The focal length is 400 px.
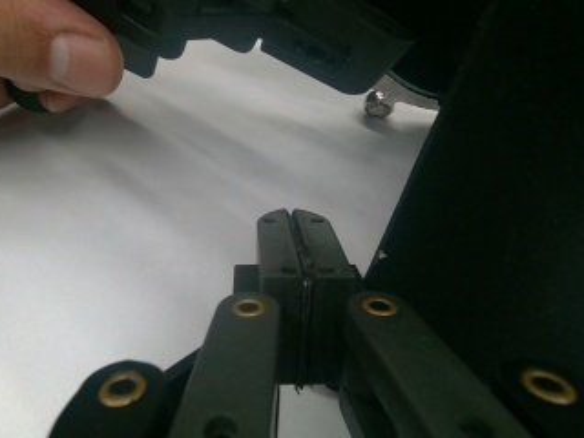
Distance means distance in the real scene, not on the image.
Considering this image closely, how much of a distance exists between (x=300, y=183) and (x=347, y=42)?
0.177ft

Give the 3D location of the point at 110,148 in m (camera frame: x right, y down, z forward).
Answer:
(-0.076, -0.029, 0.159)

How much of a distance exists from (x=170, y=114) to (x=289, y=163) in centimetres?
6.1

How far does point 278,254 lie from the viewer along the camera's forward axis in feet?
0.267

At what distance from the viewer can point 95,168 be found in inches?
6.00

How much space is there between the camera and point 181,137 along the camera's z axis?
0.164 m

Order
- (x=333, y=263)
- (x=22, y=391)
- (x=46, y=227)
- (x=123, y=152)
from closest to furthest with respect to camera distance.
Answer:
1. (x=333, y=263)
2. (x=22, y=391)
3. (x=46, y=227)
4. (x=123, y=152)

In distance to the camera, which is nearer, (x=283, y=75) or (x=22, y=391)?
(x=22, y=391)

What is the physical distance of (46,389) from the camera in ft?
0.340

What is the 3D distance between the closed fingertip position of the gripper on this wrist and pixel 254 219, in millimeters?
30

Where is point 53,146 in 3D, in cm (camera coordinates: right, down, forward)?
(-10.1, -3.1, 15.9)

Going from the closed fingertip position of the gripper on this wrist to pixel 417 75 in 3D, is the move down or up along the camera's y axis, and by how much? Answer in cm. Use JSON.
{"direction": "up", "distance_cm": 5.4}

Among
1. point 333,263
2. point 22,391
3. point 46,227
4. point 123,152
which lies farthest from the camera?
point 123,152

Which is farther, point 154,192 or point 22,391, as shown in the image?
point 154,192

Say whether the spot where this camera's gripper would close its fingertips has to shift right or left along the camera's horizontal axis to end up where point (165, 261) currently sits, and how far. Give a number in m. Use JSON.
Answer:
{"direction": "left", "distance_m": 0.041}

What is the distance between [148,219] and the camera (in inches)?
5.46

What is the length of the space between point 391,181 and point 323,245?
3.01 inches

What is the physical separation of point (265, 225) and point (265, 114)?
0.303ft

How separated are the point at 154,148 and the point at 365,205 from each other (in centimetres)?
8.8

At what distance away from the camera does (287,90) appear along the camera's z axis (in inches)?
7.21

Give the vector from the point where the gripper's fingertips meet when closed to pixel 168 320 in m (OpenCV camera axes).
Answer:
(-0.036, 0.024, 0.004)

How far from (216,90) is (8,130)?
3.72 inches

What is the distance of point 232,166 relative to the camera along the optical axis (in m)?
0.154

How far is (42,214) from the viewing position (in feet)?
0.454

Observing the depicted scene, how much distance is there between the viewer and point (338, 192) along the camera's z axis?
0.148m

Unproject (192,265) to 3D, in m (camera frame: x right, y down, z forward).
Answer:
(-0.033, 0.015, 0.128)

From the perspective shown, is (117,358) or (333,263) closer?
(333,263)
